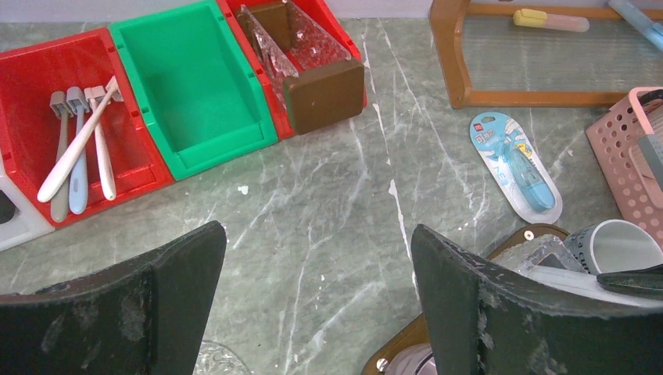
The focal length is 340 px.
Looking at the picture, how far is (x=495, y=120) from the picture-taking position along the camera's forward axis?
0.461 meters

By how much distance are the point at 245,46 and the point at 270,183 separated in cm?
15.5

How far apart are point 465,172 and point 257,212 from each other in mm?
263

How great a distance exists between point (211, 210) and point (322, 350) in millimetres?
191

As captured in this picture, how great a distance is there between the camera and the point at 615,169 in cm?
42.8

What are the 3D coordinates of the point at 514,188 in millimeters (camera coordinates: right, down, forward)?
(231, -1, 423)

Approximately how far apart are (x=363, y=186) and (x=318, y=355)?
0.191m

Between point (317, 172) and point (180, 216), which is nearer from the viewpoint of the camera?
point (180, 216)

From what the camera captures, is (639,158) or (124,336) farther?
(639,158)

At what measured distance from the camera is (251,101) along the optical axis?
0.388 meters

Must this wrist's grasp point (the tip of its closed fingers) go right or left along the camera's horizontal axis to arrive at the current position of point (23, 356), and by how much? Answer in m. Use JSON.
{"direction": "left", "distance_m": 0.045}

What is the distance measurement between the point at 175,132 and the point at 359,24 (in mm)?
310

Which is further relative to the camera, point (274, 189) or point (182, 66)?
point (182, 66)

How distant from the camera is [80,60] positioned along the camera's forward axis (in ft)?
1.217

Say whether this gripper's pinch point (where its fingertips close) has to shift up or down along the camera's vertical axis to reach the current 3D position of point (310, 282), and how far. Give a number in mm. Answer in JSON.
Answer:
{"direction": "down", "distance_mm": 81}

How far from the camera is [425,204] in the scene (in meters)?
0.407

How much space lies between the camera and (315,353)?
33.4 cm

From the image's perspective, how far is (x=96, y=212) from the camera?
0.362 m

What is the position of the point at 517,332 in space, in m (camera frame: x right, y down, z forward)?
(0.036, 0.028, 0.064)

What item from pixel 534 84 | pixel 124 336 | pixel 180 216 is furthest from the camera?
pixel 534 84

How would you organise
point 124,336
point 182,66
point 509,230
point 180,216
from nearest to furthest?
point 124,336, point 180,216, point 509,230, point 182,66

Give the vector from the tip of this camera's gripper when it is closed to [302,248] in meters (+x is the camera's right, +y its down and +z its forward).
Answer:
(-0.024, 0.048, 0.223)

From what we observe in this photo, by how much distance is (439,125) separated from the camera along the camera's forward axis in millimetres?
452

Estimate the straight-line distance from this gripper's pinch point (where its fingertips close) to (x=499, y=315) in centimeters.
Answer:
8.9

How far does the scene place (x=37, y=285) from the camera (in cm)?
33.3

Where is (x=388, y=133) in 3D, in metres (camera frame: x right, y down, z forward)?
(0.076, -0.074, 0.440)

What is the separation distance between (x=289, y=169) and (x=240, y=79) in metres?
0.120
